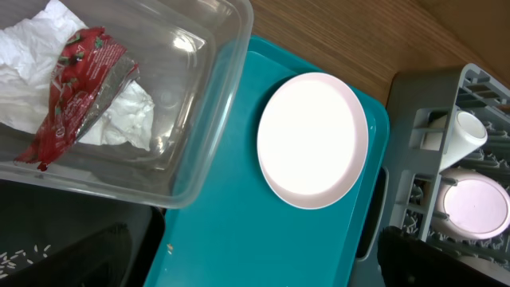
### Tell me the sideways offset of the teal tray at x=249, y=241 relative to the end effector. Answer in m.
About 0.010 m to the left.

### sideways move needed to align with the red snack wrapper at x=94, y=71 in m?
Should be 0.133 m to the left.

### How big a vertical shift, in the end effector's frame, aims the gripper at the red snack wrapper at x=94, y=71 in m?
Looks like 0.033 m up.

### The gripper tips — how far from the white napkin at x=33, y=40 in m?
Roughly 0.254 m.

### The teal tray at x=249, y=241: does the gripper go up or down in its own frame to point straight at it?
In the end effector's frame, pointing straight at the teal tray at x=249, y=241 requires the gripper to move down.

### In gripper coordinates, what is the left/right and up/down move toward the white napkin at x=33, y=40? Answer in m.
Move 0.188 m to the left and 0.056 m up.

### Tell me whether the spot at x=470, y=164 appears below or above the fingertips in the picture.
The spot at x=470, y=164 appears above the fingertips in the picture.

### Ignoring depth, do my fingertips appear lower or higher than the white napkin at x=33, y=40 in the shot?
In the shot, the fingertips appear lower than the white napkin at x=33, y=40.

